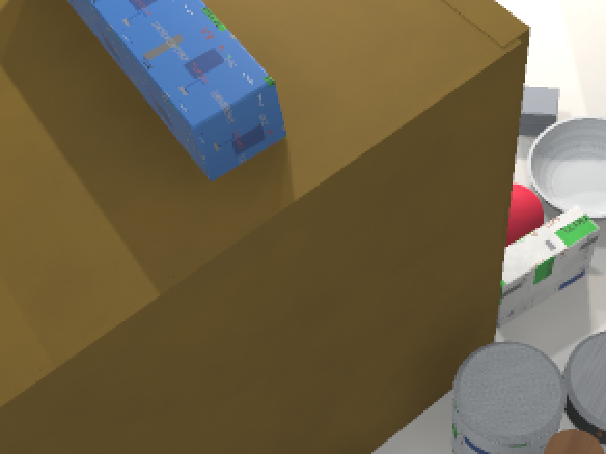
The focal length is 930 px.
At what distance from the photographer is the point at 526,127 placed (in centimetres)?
83.9

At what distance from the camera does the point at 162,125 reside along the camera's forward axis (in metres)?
0.44

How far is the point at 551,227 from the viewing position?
2.341 ft

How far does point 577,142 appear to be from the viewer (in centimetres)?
82.3

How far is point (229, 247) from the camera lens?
1.310 ft

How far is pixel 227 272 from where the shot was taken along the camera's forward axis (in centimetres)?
41.1

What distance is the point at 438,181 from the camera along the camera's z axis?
1.573 feet

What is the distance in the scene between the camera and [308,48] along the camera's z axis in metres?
0.46
